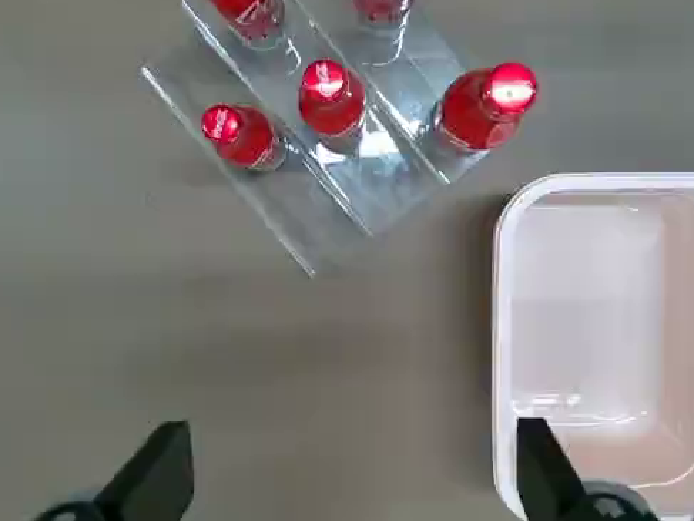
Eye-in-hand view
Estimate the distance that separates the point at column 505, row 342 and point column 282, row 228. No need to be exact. Roughly 276 mm.
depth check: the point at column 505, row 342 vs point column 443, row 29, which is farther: Point column 443, row 29.
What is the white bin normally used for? It is used for holding or carrying things.
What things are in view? Red-capped bottles, clear tiered stand, white bin, black gripper fingers
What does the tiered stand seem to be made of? Clear plastic
